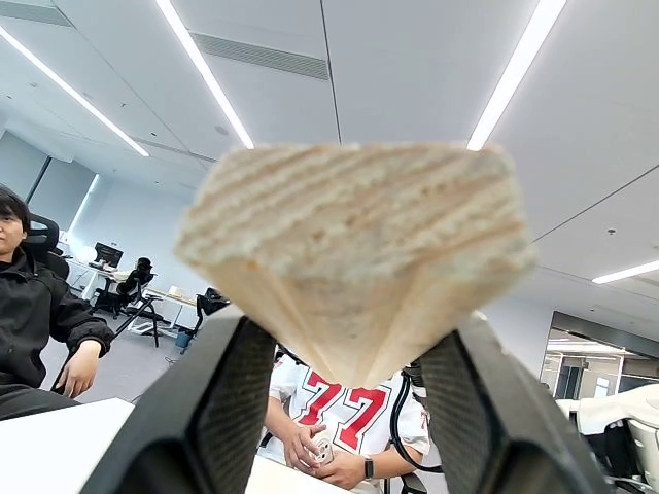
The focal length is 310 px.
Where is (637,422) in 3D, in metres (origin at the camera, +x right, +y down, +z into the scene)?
(0.250, 0.126, 0.257)

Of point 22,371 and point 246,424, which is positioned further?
point 22,371

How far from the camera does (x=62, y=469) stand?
37.7 cm

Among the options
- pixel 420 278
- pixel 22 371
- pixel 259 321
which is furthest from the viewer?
pixel 22 371

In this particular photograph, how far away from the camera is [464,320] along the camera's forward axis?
65mm

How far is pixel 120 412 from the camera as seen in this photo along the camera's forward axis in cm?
57.8

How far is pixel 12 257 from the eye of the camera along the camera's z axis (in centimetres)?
102.4

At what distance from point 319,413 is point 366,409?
13.9cm

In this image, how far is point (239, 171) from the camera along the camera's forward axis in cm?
6.2

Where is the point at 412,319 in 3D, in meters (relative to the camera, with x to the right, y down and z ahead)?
(0.014, 0.010, 0.062)

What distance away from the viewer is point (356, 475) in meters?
0.789

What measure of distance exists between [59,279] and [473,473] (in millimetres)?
1495

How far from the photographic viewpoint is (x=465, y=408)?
0.211ft

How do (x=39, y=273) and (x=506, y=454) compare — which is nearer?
(x=506, y=454)

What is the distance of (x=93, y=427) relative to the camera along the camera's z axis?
19.44 inches

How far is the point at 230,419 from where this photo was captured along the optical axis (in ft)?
0.211

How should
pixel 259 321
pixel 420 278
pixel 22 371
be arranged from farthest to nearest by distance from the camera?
pixel 22 371 > pixel 259 321 > pixel 420 278

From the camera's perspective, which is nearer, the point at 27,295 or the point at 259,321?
the point at 259,321

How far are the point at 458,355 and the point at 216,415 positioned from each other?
0.050 meters

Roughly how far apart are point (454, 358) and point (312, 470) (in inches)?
33.50

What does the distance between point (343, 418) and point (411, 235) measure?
97.7 centimetres

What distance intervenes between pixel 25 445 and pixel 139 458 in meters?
0.542

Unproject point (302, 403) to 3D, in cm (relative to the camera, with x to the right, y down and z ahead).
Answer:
(-11.7, 40.2, 95.1)
